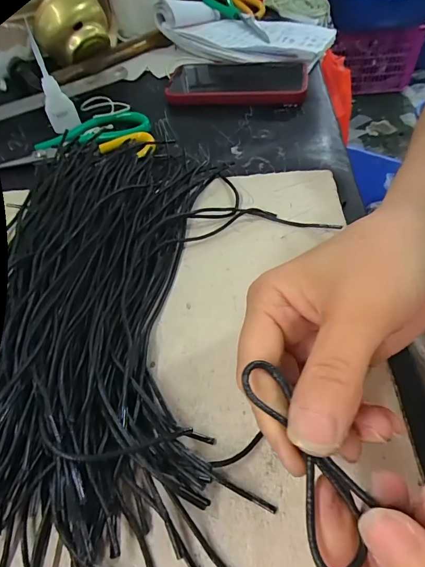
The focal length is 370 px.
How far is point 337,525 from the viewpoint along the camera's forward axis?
0.400ft

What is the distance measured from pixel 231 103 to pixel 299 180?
0.182 meters

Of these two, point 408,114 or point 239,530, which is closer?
point 239,530

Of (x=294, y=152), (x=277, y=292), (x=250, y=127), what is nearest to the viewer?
(x=277, y=292)

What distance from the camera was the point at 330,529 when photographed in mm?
121

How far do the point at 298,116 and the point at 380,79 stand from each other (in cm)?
198.6

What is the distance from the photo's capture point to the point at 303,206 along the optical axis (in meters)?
0.293

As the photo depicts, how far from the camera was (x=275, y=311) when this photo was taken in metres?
0.160

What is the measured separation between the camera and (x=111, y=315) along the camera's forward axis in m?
0.224

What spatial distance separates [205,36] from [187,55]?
35 millimetres

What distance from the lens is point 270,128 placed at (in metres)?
0.407

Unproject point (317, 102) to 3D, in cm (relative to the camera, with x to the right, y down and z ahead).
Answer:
(12.1, -20.9, 43.1)

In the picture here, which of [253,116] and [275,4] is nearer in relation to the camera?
[253,116]

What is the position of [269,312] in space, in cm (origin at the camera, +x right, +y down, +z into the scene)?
(2.4, 1.2, 15.9)

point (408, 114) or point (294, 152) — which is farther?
point (408, 114)

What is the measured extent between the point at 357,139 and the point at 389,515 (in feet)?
6.043

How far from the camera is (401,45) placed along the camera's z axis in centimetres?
190.0

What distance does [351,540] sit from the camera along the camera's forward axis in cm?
12.0

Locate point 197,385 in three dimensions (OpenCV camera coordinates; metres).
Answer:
(-0.009, 0.058, 0.213)

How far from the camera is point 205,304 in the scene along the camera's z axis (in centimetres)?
24.4

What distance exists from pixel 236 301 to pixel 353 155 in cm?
125.2

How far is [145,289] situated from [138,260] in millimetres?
22

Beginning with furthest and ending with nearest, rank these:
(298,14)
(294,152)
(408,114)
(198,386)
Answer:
(408,114) > (298,14) > (294,152) > (198,386)
